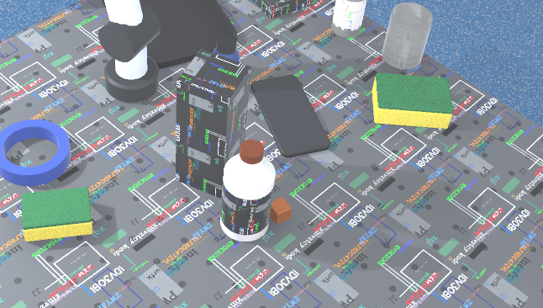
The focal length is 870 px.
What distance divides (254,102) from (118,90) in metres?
0.208

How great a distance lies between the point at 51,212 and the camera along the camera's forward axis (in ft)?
3.717

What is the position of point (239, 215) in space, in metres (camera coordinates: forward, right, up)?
(1.127, -0.042, -0.079)

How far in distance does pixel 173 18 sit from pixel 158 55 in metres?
0.095

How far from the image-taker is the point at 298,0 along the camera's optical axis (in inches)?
58.49

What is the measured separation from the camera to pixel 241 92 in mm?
1110

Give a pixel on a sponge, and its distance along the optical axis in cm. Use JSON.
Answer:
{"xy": [56, 214], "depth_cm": 113.2}

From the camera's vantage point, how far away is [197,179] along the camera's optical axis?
1205mm

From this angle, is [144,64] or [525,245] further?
[144,64]

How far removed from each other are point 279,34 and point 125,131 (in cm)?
33.2

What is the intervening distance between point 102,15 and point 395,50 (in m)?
0.490

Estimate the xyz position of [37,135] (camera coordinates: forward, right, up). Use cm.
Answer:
(125.4, -33.7, 2.7)

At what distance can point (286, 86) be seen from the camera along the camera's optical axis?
136.3 centimetres

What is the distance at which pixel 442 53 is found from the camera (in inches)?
95.00

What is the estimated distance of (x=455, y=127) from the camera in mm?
1346

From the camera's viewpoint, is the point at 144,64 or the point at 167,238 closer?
the point at 167,238

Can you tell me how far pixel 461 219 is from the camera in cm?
122.7
